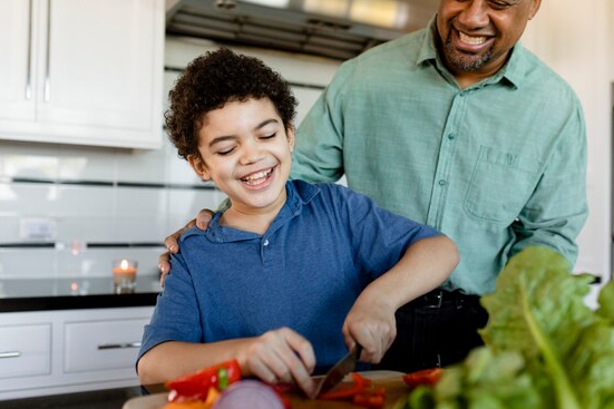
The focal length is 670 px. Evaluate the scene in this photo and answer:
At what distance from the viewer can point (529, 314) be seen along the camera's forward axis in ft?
1.86

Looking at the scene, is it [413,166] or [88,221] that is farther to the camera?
[88,221]

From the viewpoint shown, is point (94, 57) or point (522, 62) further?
point (94, 57)

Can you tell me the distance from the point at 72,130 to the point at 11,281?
0.58m

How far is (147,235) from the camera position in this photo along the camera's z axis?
263 centimetres

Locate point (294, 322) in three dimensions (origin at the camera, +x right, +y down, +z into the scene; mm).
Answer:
(-19, 186, 1064)

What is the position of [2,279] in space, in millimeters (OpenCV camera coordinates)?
(-1082, 266, 2404)

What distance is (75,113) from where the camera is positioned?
228 centimetres

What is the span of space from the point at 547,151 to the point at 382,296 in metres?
0.63

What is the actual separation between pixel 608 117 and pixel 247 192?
2400mm

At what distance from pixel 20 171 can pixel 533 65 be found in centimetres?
184

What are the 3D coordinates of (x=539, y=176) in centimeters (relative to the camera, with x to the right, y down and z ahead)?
(48, -6, 139)

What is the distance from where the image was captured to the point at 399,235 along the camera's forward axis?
1.12m

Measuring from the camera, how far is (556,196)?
1387 millimetres

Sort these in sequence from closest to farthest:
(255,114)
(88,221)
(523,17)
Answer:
(255,114) → (523,17) → (88,221)

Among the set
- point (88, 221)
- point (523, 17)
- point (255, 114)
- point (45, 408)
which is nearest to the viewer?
point (255, 114)

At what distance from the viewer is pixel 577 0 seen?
292cm

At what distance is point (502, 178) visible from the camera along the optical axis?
4.49 feet

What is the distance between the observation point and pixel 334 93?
150cm

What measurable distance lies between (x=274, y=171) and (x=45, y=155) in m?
1.67

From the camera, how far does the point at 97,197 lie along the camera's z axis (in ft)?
8.37

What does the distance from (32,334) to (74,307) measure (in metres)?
0.14
